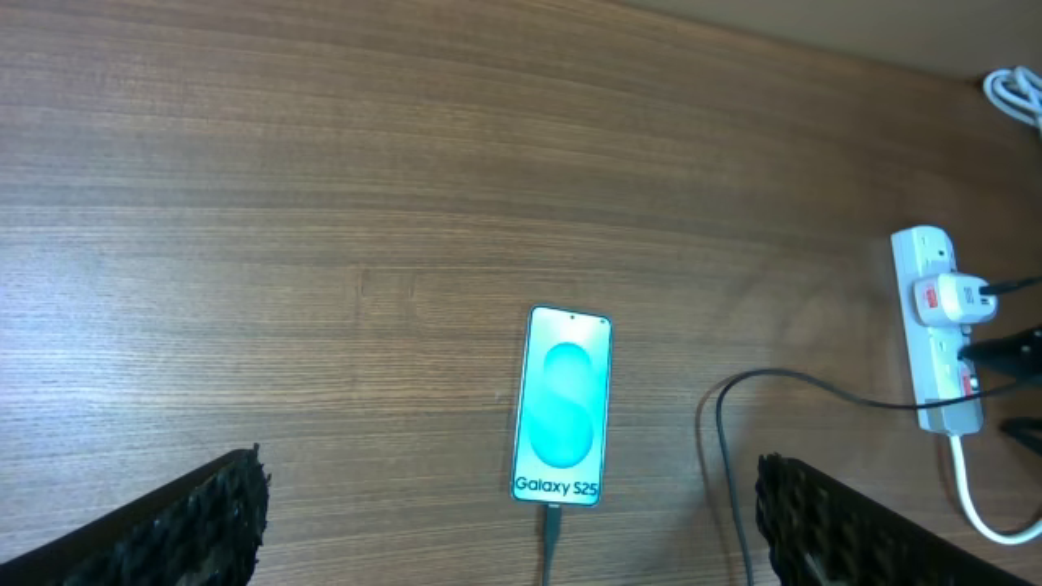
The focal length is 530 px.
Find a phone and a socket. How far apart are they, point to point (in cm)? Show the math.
Phone: pixel (565, 371), depth: about 41.0 cm
Socket: pixel (923, 251), depth: about 52.7 cm
Gap in the image plane: about 38.6 cm
Depth gap = 52.7 - 41.0 = 11.7 cm
Straight-line distance = sqrt(gap in the image plane^2 + depth gap^2) = sqrt(38.6^2 + 11.7^2) = 40.3 cm
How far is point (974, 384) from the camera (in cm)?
50.7
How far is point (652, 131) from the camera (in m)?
0.494
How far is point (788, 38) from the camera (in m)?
0.574
